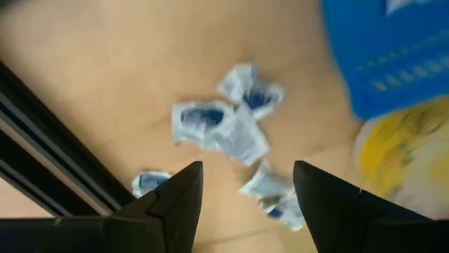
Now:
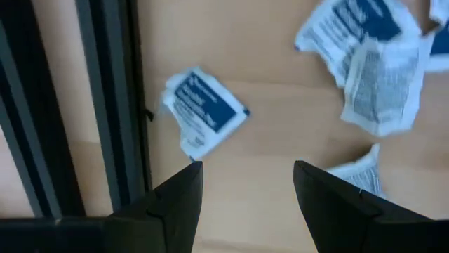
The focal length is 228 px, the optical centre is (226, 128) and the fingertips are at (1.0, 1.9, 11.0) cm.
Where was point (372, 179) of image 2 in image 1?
[267, 183]
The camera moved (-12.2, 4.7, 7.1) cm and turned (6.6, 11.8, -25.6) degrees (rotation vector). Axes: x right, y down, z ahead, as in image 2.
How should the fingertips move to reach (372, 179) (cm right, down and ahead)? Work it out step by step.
Same point in image 1: (267, 183)
Lens distortion: small
Corrected for the turn = (267, 183) rotated by (-6.6, -11.8, 25.6) degrees = (187, 213)
Disparity in x = 187 - 372 = -185 px
Pixels from centre = 187 - 226 = -39 px
Depth = (focal length * move right - pixels from centre * move ahead) / disparity = (228 * (-12.2) - (-39) * 7.1) / (-185) = (-2781.6 - (-276.9)) / (-185) = -2504.7 / (-185) = 13.5 cm
Right of the camera ≈ 8.8 cm
Down from the camera ≈ 3.0 cm
From the fingertips = (right, down, depth) - fingertips = (8.8, 3.0, 13.5) - (1.0, 1.9, 11.0) = (7.8, 1.1, 2.5) cm
If I closed now, would that point be between the fingertips? no
